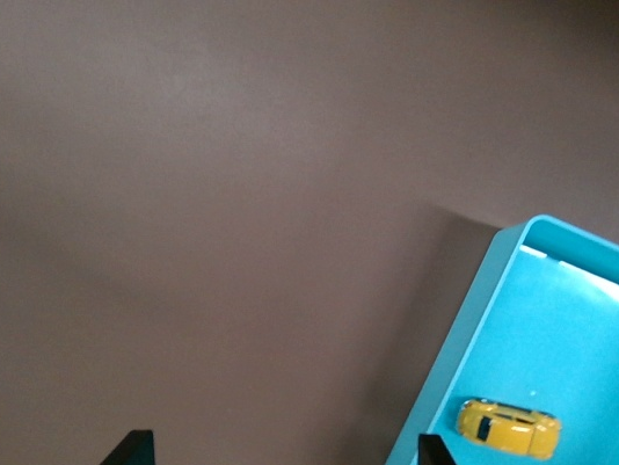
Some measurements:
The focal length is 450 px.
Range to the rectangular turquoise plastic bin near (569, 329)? 47.5 cm
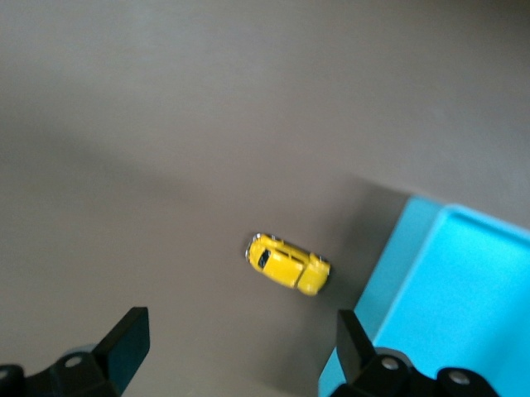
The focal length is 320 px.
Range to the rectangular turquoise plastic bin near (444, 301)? 41.6 cm
